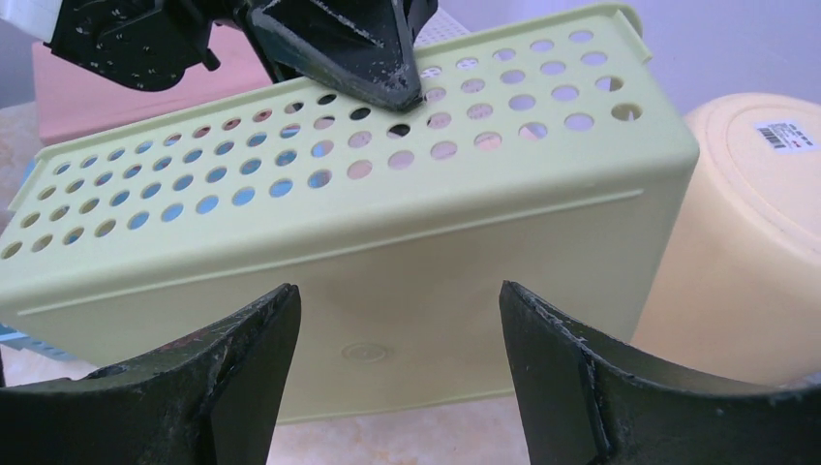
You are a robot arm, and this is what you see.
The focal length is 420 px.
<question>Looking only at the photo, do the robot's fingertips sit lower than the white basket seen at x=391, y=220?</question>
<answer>Yes.</answer>
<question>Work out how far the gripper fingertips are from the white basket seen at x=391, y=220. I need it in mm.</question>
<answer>The gap is 30 mm.</answer>
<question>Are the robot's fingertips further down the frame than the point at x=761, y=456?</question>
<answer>No.</answer>
